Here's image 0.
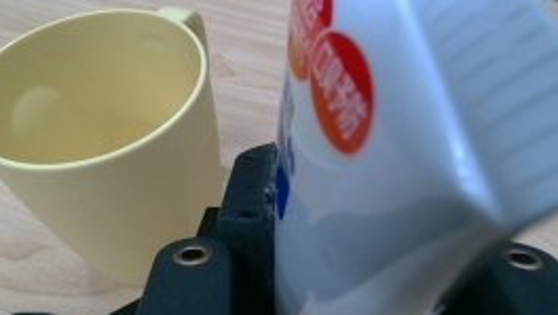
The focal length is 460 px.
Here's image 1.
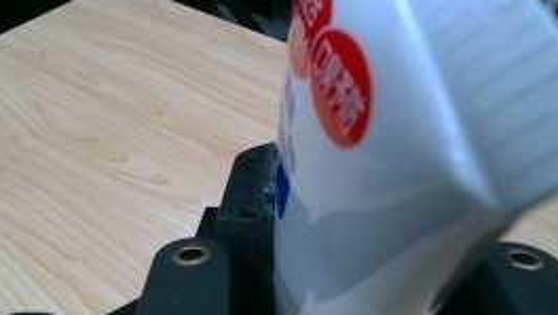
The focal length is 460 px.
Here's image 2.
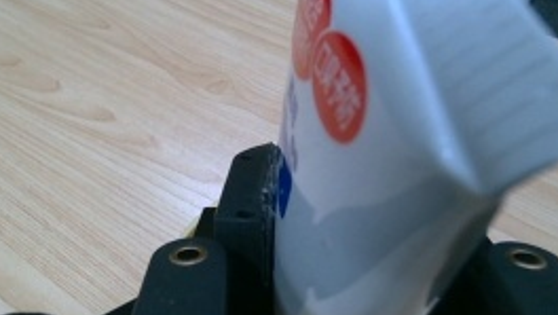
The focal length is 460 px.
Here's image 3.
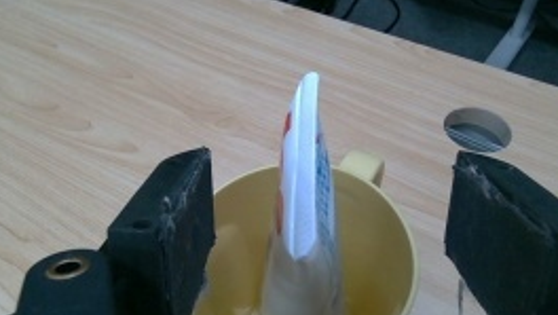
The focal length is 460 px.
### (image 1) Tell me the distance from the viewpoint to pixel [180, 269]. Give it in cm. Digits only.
7.2

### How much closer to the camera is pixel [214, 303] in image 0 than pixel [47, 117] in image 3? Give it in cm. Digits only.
30.8

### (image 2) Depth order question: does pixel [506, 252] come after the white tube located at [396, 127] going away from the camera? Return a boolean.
true

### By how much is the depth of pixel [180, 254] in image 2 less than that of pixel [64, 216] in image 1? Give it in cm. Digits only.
29.3

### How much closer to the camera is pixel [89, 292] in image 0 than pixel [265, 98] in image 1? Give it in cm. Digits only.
24.9

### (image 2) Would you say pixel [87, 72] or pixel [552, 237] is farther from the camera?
pixel [87, 72]

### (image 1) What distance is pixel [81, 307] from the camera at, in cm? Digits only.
31.4

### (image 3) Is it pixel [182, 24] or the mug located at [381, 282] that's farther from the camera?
pixel [182, 24]

